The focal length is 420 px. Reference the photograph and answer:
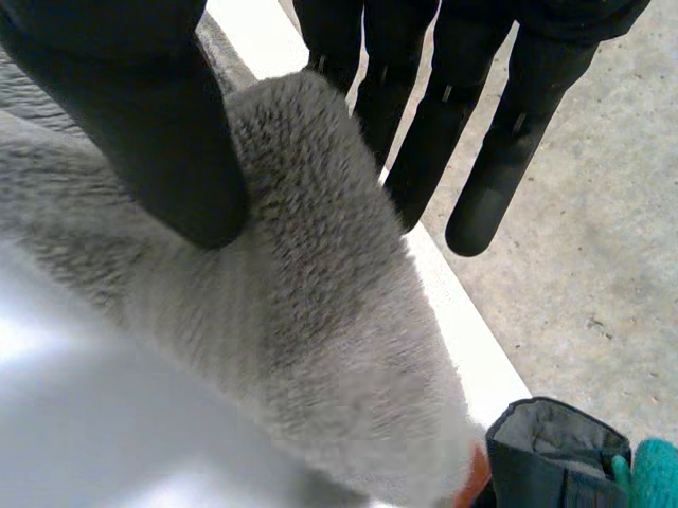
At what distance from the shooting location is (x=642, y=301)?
436 mm

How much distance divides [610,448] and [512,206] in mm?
303

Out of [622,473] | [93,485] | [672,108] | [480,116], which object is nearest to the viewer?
[93,485]

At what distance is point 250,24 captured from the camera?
1.604 feet

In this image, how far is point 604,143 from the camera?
0.445 m

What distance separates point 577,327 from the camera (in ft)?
1.544

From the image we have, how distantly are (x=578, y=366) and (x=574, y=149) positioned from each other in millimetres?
245

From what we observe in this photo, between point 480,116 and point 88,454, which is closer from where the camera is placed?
point 88,454

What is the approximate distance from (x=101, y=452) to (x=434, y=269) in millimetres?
407

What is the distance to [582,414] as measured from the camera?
28.5 centimetres

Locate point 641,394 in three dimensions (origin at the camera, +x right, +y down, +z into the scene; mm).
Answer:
(328, 154, 442)

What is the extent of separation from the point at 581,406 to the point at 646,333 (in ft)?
0.359

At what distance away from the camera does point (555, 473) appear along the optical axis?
0.164 meters

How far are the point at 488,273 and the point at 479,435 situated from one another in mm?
229

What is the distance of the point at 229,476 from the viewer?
0.171m

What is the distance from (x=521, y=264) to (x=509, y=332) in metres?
0.086

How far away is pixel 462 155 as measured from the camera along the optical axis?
0.527 metres

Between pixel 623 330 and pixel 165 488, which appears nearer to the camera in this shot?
pixel 165 488

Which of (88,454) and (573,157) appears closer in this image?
(88,454)

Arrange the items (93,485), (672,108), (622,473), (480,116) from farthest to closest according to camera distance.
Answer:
(480,116)
(672,108)
(622,473)
(93,485)

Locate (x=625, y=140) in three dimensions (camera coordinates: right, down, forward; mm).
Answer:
(306, -117, 435)

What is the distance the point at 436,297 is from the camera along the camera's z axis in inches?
17.69

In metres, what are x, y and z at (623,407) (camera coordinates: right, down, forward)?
(0.315, 0.172, 0.452)
